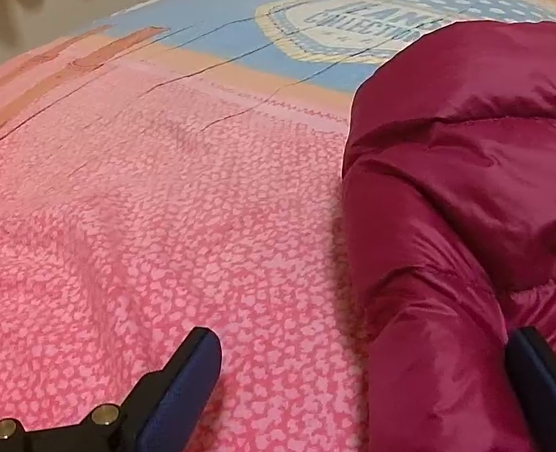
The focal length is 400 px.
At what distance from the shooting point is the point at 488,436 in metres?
0.07

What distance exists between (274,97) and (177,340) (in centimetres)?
22.3

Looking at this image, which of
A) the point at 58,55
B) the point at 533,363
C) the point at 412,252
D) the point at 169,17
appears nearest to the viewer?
the point at 533,363

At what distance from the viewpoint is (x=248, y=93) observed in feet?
1.05

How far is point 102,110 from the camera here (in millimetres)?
305

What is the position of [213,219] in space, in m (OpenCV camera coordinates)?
(-0.034, -0.003, 0.208)

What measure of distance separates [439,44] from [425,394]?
129 mm

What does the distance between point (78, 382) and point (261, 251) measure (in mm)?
105

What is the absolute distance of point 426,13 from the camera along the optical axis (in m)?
0.52

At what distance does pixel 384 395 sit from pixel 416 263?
0.04 m

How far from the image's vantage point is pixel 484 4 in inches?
24.61

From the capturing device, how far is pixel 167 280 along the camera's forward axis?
0.18 metres

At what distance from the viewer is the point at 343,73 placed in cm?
34.9

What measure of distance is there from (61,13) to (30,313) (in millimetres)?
1427

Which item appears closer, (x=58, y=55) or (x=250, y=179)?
(x=250, y=179)

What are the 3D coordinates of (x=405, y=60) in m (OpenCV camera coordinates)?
(0.050, -0.069, 0.149)

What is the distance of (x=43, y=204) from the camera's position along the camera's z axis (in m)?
0.22

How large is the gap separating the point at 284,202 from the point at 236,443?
131mm

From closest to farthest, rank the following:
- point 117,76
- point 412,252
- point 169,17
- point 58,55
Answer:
1. point 412,252
2. point 117,76
3. point 58,55
4. point 169,17

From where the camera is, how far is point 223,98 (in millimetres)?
312

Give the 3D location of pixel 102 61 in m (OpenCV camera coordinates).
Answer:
(-0.205, -0.179, 0.392)

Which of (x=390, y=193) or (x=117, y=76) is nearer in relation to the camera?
(x=390, y=193)

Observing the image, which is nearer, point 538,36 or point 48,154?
point 538,36
